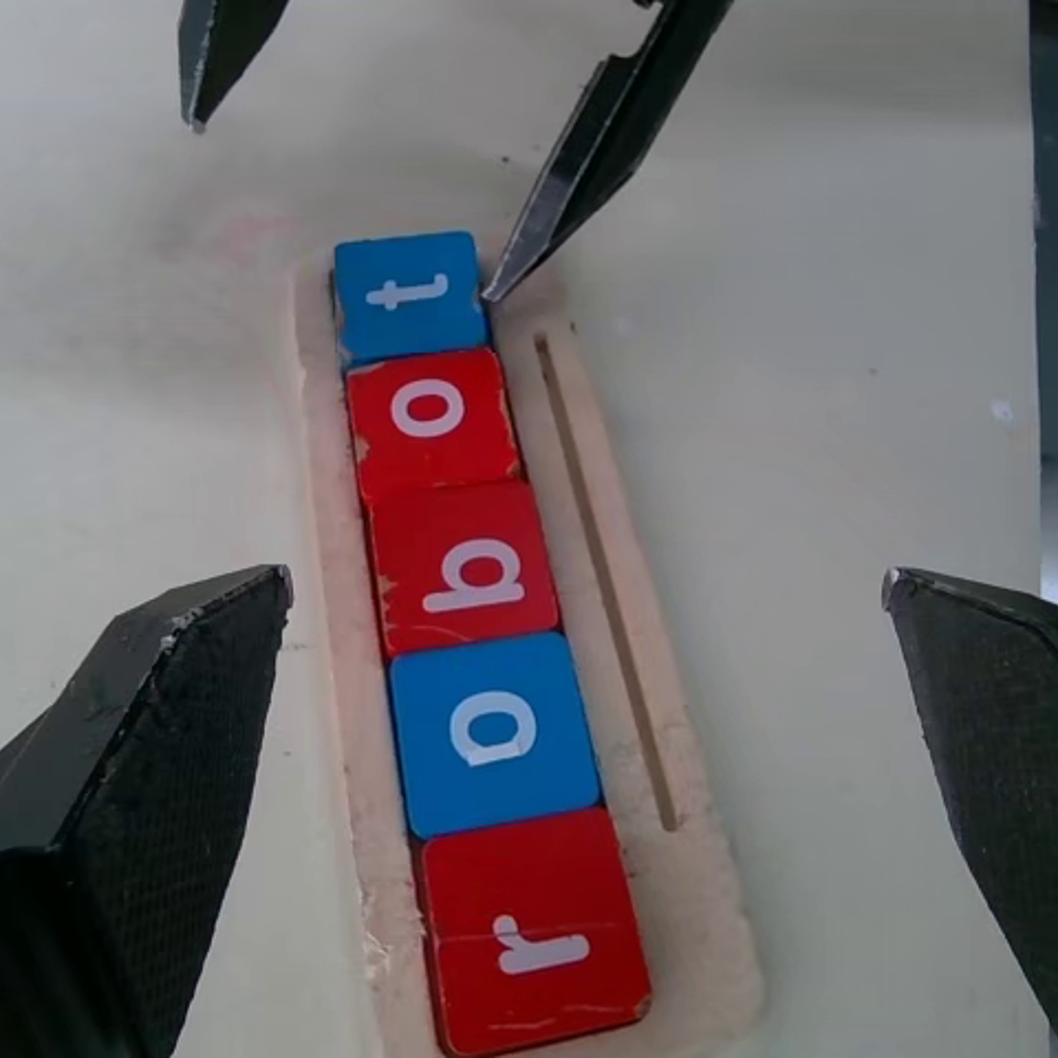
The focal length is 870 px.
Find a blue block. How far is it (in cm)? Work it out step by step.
Pixel: (490, 715)
Opposite edges: (398, 750), (582, 714)
Size in pixels = √((582 - 398)² + (750 - 714)²) = 187 px
Real size ≈ 3.1 cm
Distance from the camera = focal length × real size / size in pixels = 870 × 3.1 / 187 = 14.4 cm
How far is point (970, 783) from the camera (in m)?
0.086
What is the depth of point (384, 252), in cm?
18.5
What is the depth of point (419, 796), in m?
0.139
